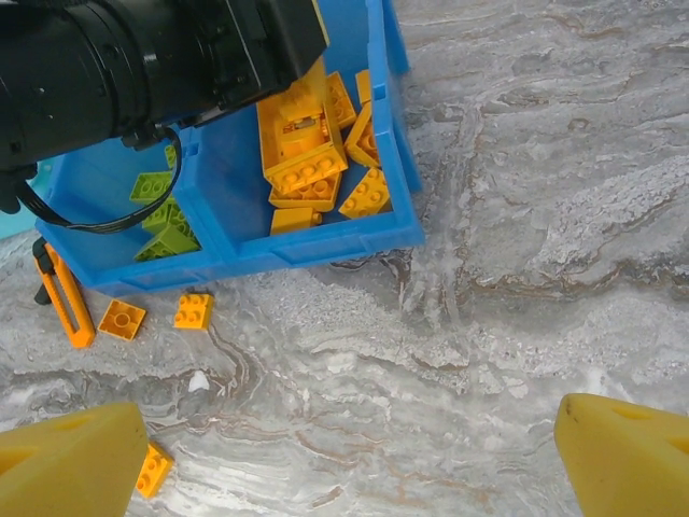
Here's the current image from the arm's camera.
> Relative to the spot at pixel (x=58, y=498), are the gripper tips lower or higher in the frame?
In the frame, the gripper tips appear higher than the spot at pixel (x=58, y=498).
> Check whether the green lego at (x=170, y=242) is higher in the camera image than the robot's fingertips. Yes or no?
Yes.
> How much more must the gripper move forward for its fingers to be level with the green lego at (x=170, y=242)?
Close to 26.7 centimeters.
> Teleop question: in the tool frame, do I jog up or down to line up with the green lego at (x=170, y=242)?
Go down.
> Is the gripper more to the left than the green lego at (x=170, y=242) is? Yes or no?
No
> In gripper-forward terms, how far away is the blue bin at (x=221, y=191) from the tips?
Estimated 24.3 centimeters.
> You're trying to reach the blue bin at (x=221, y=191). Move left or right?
Pretty sure it's left.
